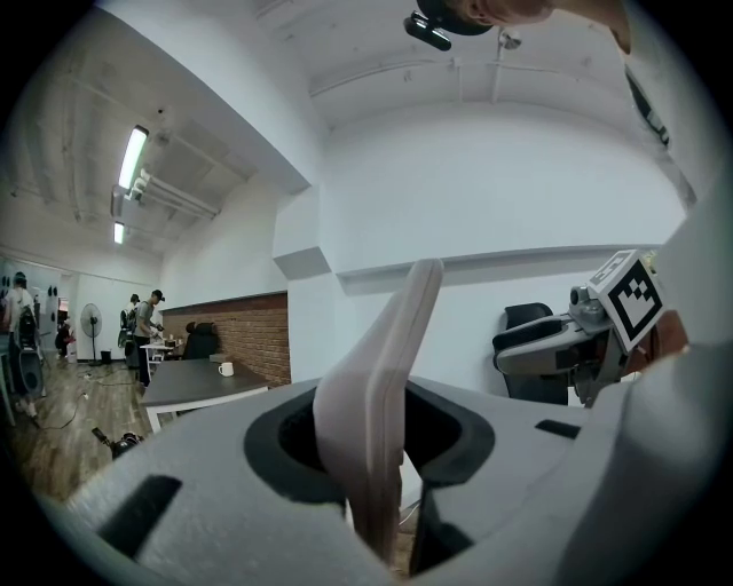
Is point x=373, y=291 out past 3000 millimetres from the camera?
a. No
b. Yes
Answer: a. No
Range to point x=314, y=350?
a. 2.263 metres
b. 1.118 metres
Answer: b. 1.118 metres
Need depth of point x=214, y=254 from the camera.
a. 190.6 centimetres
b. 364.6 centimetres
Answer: a. 190.6 centimetres
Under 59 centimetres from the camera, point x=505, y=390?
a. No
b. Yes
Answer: a. No
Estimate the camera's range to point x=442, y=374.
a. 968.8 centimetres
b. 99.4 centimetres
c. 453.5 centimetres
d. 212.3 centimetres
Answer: b. 99.4 centimetres
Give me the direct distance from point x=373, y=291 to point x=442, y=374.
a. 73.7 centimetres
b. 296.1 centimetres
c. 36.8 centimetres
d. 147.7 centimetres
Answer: a. 73.7 centimetres
